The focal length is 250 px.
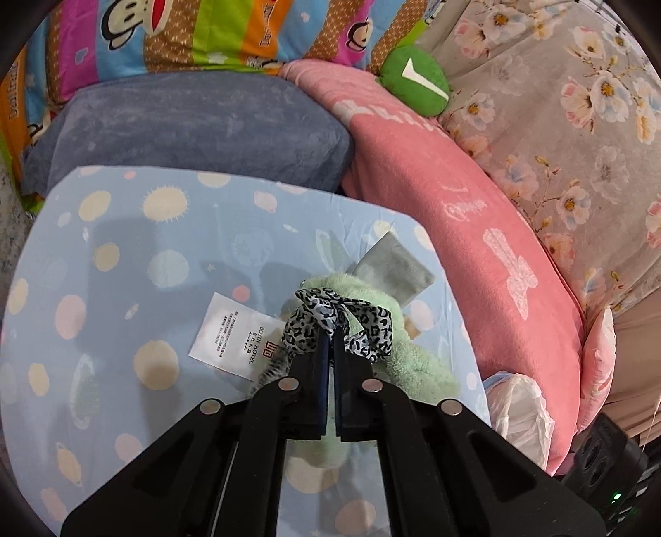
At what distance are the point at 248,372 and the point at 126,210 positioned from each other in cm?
24.8

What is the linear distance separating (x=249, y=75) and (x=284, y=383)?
34.33 inches

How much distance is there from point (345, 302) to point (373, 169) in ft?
1.76

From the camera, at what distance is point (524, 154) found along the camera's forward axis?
75.0 cm

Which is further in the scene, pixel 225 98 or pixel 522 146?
pixel 522 146

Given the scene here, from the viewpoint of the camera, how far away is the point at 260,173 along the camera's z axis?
0.51m

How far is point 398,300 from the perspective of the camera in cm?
27.1

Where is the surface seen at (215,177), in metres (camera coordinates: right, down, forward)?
(-0.166, -0.130, 0.322)

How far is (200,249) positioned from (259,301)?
0.09 m

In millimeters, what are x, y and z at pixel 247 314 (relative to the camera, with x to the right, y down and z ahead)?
(-84, 47, 243)

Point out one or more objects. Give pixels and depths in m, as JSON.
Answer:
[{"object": "green cushion", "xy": [415, 81], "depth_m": 0.844}, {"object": "white plastic bag", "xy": [521, 413], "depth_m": 0.399}, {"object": "black-and-white leopard-print scrunchie", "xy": [337, 320], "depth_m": 0.125}, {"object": "light blue dotted sheet", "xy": [124, 256], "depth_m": 0.211}, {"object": "blue-grey pillow", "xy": [194, 124], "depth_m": 0.375}, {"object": "pink blanket", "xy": [455, 198], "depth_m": 0.539}]

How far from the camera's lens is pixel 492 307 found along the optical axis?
0.45 meters

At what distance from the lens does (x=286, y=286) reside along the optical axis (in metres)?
0.28

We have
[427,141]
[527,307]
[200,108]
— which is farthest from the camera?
[427,141]

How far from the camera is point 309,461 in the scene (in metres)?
0.19

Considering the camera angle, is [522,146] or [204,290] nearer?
[204,290]

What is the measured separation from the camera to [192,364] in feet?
0.64

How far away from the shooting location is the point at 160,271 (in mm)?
226
